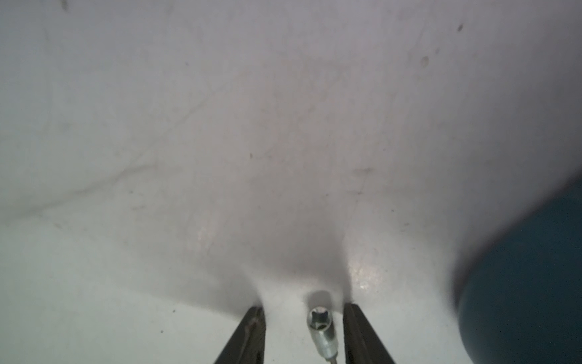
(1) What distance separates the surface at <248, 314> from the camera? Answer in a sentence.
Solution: Seen from the camera, the surface at <248, 314> lies at a depth of 86 mm.
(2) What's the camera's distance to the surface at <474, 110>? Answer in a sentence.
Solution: The surface at <474, 110> appears at a camera distance of 69 mm.
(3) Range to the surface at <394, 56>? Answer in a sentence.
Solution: In camera coordinates, the surface at <394, 56> has a depth of 63 mm.
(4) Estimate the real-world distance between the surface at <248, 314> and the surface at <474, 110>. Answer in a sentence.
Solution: Going straight from the surface at <248, 314> to the surface at <474, 110> covers 102 mm.
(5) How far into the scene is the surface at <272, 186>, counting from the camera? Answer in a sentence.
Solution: The scene depth at the surface at <272, 186> is 75 mm.
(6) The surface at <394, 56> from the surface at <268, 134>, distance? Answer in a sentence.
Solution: Measured point to point, the surface at <394, 56> and the surface at <268, 134> are 41 mm apart.
